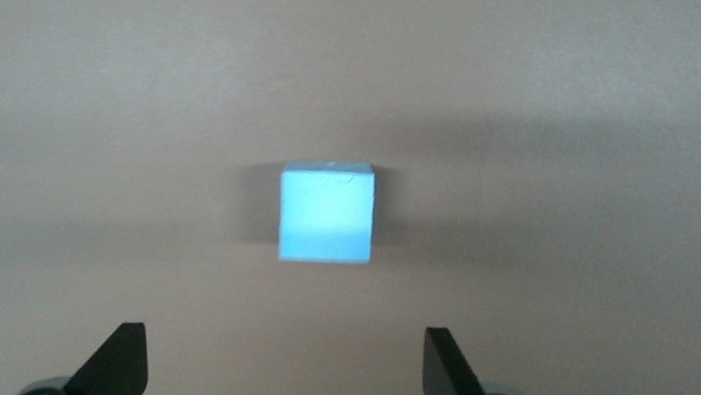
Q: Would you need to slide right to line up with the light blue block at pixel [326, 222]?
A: Yes
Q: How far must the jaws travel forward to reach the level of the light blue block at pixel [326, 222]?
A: 145 millimetres from the fingertips.
